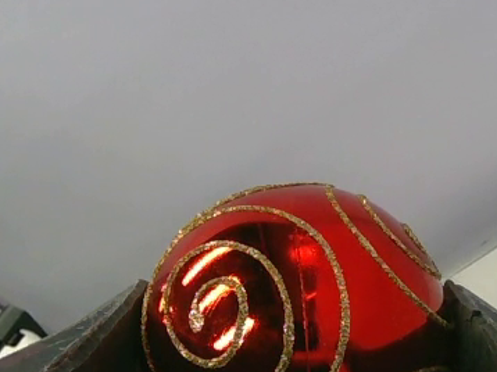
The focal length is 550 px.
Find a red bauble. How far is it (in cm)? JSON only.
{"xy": [296, 336], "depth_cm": 10.6}
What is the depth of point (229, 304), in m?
0.109
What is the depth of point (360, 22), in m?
0.601
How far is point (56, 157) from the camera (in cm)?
63.2
